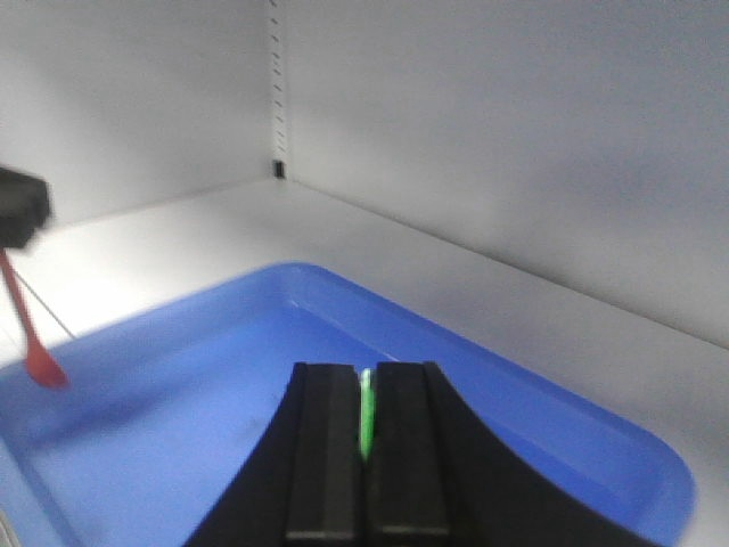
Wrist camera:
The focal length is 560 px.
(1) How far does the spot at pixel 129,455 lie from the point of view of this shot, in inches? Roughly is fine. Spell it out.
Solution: Twelve inches.
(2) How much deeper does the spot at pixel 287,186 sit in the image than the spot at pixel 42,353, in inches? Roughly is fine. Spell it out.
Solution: Sixteen inches.
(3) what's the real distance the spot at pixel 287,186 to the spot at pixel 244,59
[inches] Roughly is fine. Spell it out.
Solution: Six inches.
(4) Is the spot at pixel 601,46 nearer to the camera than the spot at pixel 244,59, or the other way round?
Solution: The spot at pixel 601,46.
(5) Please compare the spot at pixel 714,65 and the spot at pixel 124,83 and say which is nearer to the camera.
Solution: The spot at pixel 714,65.
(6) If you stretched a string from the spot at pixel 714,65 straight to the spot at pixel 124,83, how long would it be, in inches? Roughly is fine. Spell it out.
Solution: Twenty-one inches.
